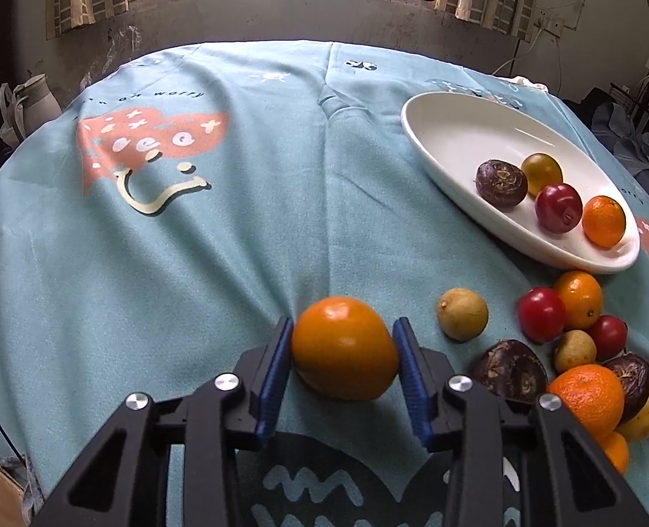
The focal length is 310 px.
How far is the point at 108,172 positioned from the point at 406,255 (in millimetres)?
217

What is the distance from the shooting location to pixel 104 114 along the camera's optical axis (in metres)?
0.227

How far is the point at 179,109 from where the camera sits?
0.250 metres

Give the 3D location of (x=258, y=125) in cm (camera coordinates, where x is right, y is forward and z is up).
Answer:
(-5.6, 23.3, 11.3)

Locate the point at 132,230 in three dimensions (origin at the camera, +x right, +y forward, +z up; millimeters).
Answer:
(-115, 158, 18)

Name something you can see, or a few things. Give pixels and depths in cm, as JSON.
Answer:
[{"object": "light blue printed cloth", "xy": [192, 254], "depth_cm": 15.6}, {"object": "white oval dish", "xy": [458, 126], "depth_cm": 27.5}]

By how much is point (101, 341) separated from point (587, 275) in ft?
0.873

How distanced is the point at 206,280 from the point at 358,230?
0.091 meters

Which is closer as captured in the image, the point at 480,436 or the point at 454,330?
the point at 480,436

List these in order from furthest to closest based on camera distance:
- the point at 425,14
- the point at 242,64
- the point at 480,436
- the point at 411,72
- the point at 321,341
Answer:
the point at 425,14 > the point at 411,72 > the point at 242,64 > the point at 321,341 > the point at 480,436

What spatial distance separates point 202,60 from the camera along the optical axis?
37.0 centimetres

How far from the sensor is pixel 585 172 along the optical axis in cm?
24.9

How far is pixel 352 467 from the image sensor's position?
4.07 inches

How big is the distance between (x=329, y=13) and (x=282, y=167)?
89.8 centimetres

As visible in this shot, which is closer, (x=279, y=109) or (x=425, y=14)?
(x=279, y=109)

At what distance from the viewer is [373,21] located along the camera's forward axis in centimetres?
76.4

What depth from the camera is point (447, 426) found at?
0.065 m

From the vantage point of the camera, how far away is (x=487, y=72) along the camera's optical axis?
0.872 meters
